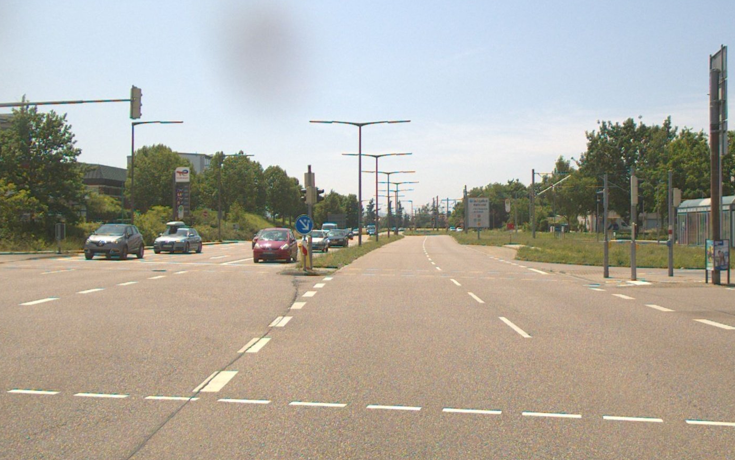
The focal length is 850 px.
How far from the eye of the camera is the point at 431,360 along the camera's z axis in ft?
33.3

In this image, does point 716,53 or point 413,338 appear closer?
point 413,338

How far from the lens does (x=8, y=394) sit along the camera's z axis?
26.7 feet

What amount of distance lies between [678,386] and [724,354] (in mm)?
2557

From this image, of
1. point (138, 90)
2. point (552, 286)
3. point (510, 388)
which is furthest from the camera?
point (138, 90)

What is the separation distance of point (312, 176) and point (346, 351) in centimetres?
2193

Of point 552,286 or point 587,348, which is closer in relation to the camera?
point 587,348

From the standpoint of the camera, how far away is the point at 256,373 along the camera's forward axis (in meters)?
9.28

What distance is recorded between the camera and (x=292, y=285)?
23.3 metres

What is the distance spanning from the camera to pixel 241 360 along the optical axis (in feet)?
33.2

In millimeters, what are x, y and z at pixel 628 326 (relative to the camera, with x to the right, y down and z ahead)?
(4269, 1505, 13746)

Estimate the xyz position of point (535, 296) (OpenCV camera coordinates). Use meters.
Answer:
(3.95, 1.50, 19.93)

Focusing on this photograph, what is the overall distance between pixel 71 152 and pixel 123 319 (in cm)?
4829

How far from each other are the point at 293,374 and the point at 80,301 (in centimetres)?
1028

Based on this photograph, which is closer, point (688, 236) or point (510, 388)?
point (510, 388)

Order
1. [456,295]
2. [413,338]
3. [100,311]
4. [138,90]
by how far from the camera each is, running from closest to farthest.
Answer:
[413,338] → [100,311] → [456,295] → [138,90]

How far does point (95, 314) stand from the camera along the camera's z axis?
15.2 metres

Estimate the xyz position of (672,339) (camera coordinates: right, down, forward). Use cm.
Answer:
(434, 149, 1191)

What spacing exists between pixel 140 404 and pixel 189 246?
1694 inches

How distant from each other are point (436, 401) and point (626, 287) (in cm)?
1697

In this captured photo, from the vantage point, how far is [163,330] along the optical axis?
1311cm

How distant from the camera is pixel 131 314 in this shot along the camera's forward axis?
613 inches

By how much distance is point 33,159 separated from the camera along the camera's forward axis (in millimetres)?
58809
